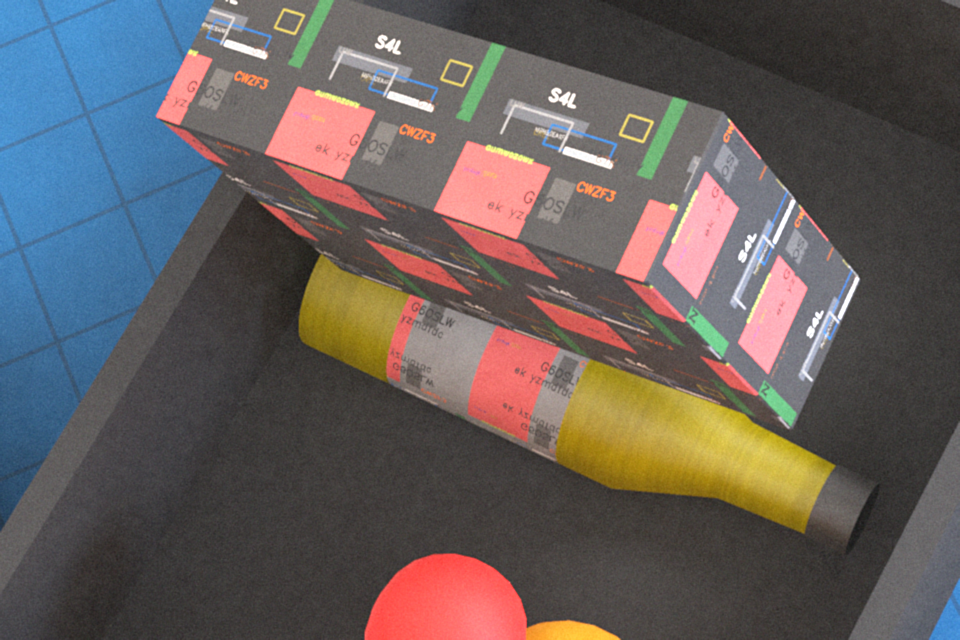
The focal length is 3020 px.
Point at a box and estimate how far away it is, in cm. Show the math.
Position in the image: (520, 194)
Endpoints: (181, 65), (848, 304)
Size in the image = √((848 - 181)² + (304 - 65)²) = 709 px
True size ≈ 25.0 cm
Depth = focal length × true size / size in the image = 3020 × 25.0 / 709 = 106.5 cm
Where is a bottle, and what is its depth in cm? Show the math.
Position in the image: (581, 408)
Endpoints: (301, 309), (866, 522)
Size in the image = √((866 - 301)² + (522 - 309)²) = 604 px
True size ≈ 23.4 cm
Depth = focal length × true size / size in the image = 3020 × 23.4 / 604 = 117.0 cm
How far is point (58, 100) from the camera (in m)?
1.29
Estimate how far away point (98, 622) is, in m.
1.18
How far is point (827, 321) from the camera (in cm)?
107.0
